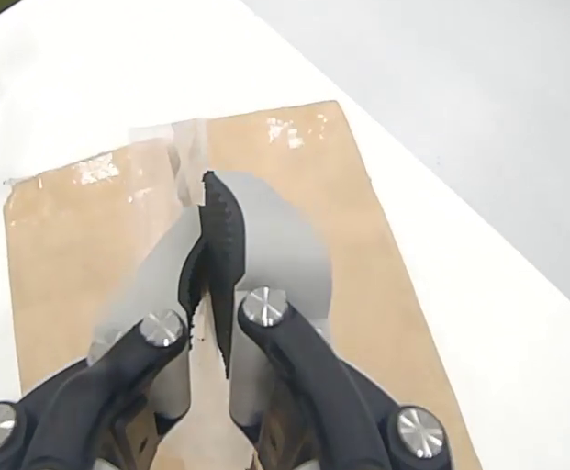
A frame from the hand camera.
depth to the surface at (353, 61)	1.20 meters
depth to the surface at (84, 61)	0.47 meters
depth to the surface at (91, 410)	0.07 meters
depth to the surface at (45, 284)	0.26 meters
